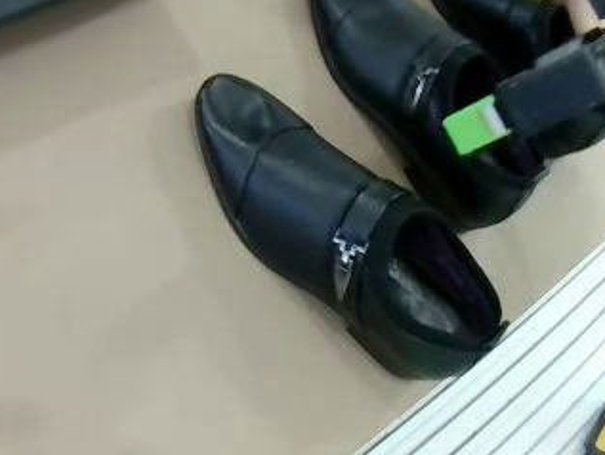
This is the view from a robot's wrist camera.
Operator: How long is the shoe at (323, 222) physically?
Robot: It's 26.3 cm long.
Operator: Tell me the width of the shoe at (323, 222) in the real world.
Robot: 9.4 cm
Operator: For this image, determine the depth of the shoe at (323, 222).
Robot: About 44.0 cm from the camera.
